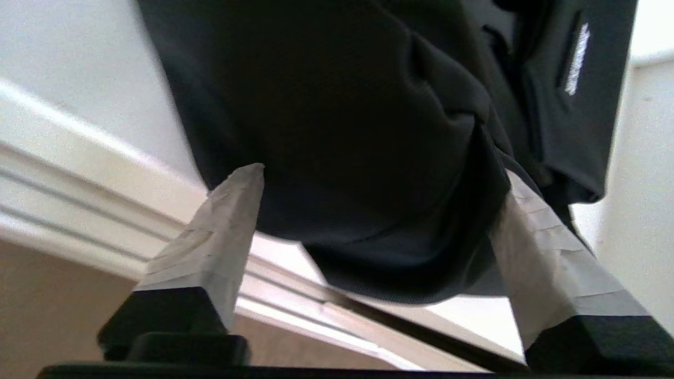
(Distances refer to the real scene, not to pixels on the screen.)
The spot at (79,354) and the spot at (95,164) sit about 31.0 cm from each other.
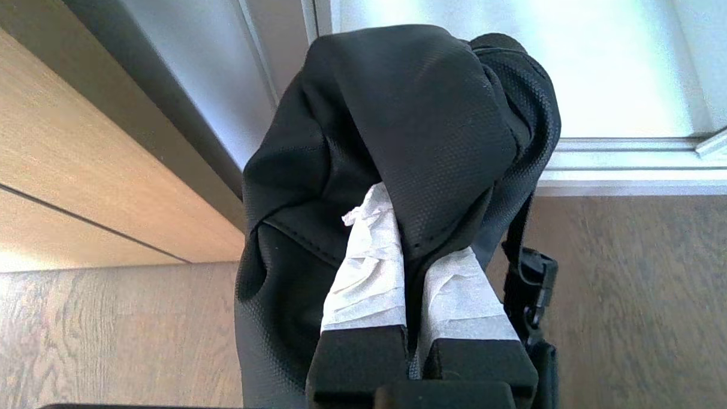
The spot at (42,270) and the spot at (123,195) sit about 51.5 cm from each other.
